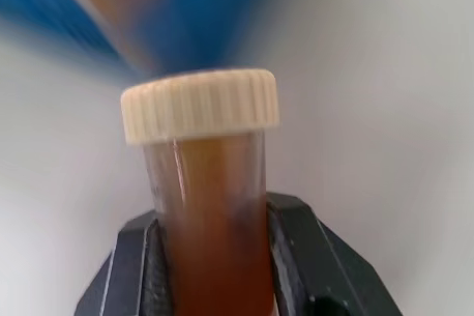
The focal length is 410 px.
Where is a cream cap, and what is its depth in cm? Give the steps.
Position in the image: (235, 101)
Edge pixels: (122, 113), (276, 96)
Size in the image = √((276 - 122)² + (113 - 96)²) = 155 px
Actual size ≈ 3.1 cm
Depth = focal length × actual size / size in the image = 410 × 3.1 / 155 = 8.2 cm
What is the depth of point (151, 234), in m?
0.09
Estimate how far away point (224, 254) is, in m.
0.08
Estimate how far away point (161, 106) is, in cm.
7.6
